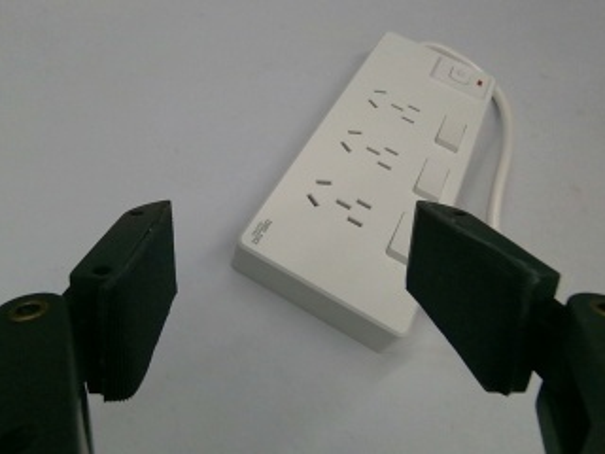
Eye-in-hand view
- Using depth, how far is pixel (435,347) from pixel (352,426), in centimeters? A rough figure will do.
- 6 cm
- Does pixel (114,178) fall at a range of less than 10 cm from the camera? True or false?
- False
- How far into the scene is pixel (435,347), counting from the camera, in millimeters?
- 208 mm
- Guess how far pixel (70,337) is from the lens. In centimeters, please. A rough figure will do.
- 6 cm
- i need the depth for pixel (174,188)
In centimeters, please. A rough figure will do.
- 22 cm
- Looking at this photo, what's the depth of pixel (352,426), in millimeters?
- 180 mm
